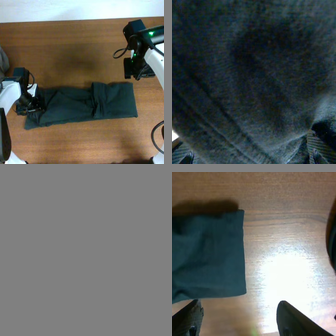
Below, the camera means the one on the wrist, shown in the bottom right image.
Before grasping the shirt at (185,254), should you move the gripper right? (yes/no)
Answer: No.
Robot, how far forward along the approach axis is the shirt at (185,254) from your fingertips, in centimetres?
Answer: 14.5 cm.
